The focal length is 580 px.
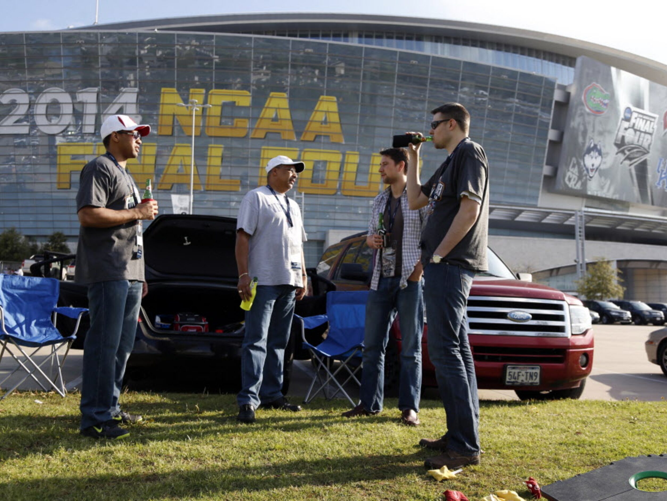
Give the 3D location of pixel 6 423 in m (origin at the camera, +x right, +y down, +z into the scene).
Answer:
(-2.21, 1.17, 3.90)

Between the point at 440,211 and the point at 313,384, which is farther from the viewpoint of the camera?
the point at 313,384

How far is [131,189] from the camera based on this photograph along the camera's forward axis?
397 centimetres

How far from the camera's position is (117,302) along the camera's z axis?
12.2ft

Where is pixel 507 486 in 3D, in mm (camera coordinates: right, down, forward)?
(888, 1204, 2988)

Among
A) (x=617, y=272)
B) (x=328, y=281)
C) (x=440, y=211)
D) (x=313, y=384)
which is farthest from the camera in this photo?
(x=617, y=272)

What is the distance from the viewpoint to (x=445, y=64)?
5444 centimetres

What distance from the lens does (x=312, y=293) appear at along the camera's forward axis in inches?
265

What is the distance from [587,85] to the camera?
6065 cm

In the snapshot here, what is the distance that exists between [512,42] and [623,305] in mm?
50546

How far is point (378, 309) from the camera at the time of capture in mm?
4561

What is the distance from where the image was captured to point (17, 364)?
6746 millimetres

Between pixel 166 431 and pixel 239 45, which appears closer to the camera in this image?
pixel 166 431

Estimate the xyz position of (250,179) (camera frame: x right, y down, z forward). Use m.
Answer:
(-7.65, -6.58, 53.72)

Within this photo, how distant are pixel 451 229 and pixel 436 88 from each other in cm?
5487

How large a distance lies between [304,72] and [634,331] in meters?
37.1

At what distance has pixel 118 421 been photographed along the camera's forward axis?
393 cm

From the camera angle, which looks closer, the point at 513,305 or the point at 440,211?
the point at 440,211

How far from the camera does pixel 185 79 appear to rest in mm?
51003

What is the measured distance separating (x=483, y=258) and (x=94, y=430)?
2625 millimetres

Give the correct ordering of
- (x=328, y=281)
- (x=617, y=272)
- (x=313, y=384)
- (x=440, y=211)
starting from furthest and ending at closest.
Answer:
(x=617, y=272) > (x=328, y=281) > (x=313, y=384) > (x=440, y=211)

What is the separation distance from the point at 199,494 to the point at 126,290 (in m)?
1.55

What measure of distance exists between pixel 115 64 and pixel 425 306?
53.8m
